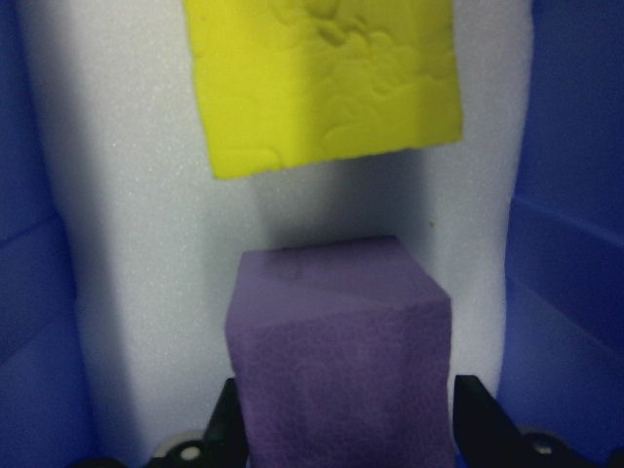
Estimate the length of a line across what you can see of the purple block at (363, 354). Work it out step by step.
Actual size ~ 6.2 cm
Opposite edges: (230, 357), (450, 353)
Apparent size = sqrt((450 - 230)**2 + (357 - 353)**2) = 220 px
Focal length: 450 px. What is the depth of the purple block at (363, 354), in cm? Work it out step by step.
Distance from the camera = focal length * actual size / apparent size = 450 * 6.2 / 220 = 12.7 cm
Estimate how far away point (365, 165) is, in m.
0.179
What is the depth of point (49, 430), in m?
0.169
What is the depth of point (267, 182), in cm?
17.9
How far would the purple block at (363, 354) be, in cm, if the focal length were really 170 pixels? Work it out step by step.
Distance from the camera = focal length * actual size / apparent size = 170 * 6.2 / 220 = 4.8 cm
